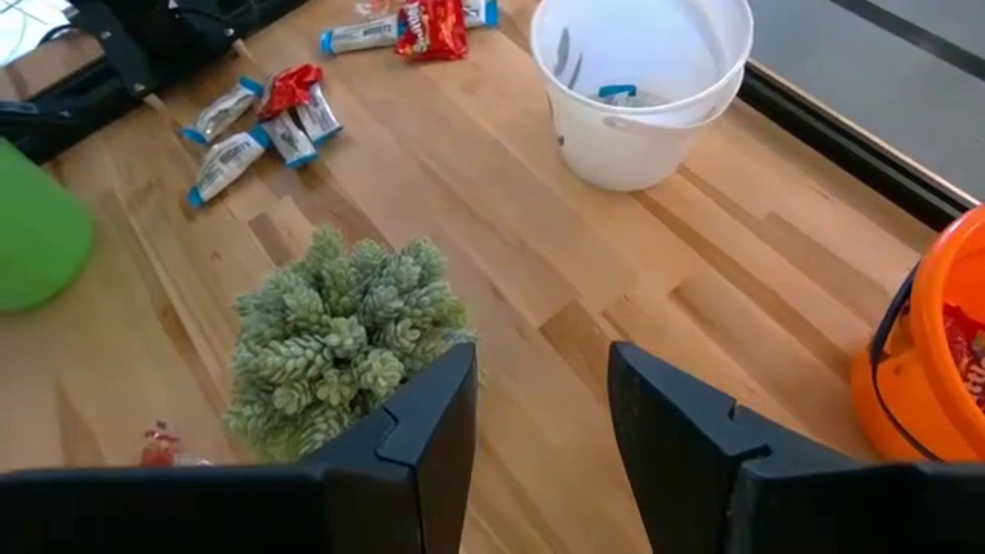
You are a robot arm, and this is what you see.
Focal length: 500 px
Query: Distance the end effector must still advance to come level with the spiky green plant near [342, 331]? Report lengths in cm.
Result: 12.7 centimetres
Query: Compared with the jaws, is the spiky green plant near [342, 331] on the left or the right?
Result: left
